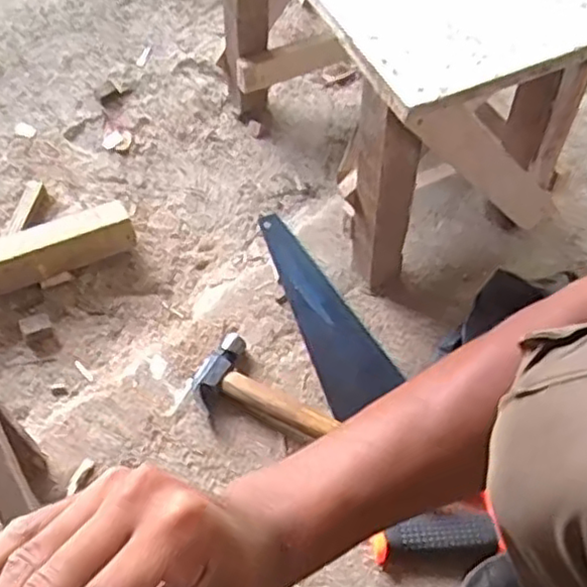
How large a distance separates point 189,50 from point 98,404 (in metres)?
0.549

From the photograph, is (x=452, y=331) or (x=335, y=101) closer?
(x=452, y=331)

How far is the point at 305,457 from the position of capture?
13.05 inches

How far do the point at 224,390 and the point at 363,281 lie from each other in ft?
0.654

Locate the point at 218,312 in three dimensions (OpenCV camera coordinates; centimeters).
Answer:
(-8.1, 2.2, 74.9)

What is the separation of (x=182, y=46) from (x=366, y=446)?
818mm

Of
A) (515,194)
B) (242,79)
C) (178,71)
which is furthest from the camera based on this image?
(178,71)

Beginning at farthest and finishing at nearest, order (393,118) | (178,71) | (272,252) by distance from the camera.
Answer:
(178,71) > (272,252) > (393,118)

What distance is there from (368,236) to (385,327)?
0.101 m

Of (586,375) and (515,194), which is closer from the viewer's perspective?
(586,375)

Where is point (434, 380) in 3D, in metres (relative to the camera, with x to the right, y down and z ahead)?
(0.075, 0.047, 0.370)

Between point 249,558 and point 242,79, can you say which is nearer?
point 249,558

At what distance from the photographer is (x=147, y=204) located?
0.859 meters

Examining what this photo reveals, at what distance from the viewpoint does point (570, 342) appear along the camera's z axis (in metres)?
0.273

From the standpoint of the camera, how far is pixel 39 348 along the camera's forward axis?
2.415 feet

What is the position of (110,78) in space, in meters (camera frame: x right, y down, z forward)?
(-0.250, -0.290, 0.963)

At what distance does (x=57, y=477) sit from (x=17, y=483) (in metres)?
0.223

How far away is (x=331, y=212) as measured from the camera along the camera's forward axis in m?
0.824

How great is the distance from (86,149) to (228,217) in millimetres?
218

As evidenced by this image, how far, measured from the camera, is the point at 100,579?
22.6cm

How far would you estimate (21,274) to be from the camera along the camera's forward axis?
755 millimetres

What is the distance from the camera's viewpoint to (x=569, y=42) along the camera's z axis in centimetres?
58.9

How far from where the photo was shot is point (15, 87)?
3.153ft
